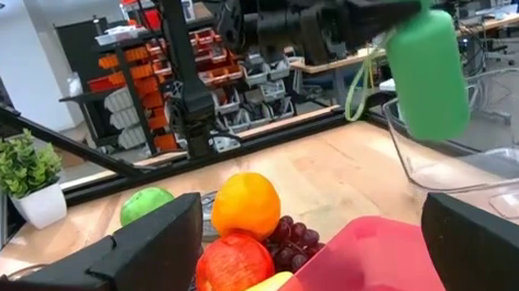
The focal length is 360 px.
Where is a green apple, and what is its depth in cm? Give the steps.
Pixel: (151, 197)
Endpoints: (120, 214), (166, 190)
Size in the image = √((166 - 120)² + (214 - 190)²) = 52 px
True size ≈ 6.6 cm
Distance = focal length × true size / size in the image = 360 × 6.6 / 52 = 45.7 cm
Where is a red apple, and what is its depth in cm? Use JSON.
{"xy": [234, 264], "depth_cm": 30.5}
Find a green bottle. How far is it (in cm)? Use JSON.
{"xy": [422, 44], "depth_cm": 36.3}
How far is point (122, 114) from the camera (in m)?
2.796
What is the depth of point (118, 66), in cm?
255.7
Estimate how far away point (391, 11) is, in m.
0.354
